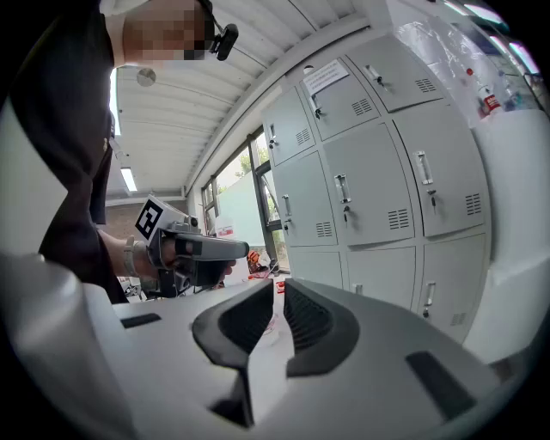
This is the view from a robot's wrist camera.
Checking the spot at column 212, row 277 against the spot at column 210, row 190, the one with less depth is the spot at column 212, row 277.
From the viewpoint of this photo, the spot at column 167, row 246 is 6.1 inches away.
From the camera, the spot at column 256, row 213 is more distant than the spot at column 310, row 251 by 64.8 inches.
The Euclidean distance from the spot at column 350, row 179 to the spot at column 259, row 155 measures 80.4 inches.
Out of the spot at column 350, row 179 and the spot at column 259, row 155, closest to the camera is the spot at column 350, row 179.
